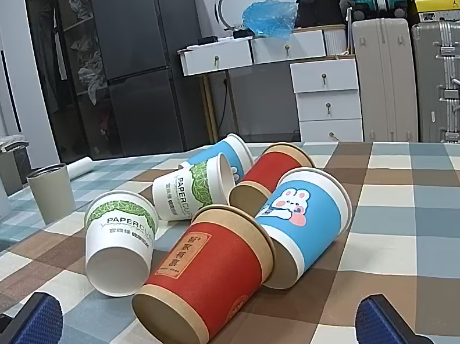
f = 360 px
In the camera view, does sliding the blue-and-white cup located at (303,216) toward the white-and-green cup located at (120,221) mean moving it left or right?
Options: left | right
left
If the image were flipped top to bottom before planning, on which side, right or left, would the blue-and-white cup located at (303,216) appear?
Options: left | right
right
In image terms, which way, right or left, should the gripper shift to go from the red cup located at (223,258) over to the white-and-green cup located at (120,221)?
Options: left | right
left
